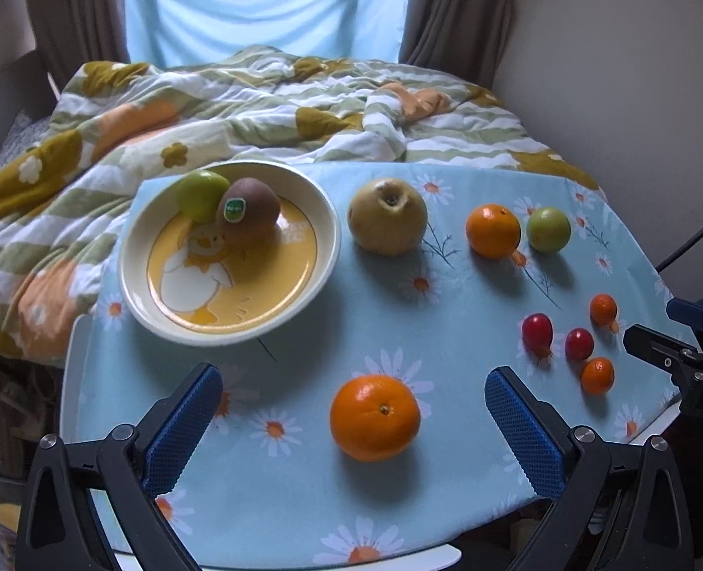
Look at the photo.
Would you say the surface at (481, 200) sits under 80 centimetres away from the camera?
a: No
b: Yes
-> b
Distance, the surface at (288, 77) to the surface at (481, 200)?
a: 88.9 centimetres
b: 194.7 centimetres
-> a
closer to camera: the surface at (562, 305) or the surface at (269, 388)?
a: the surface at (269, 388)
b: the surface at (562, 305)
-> a
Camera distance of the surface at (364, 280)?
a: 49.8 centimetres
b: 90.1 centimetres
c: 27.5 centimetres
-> c
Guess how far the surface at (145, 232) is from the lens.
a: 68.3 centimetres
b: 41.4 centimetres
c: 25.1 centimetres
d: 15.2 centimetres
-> c
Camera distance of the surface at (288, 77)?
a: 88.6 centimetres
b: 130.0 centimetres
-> a
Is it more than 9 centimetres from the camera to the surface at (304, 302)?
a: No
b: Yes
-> b
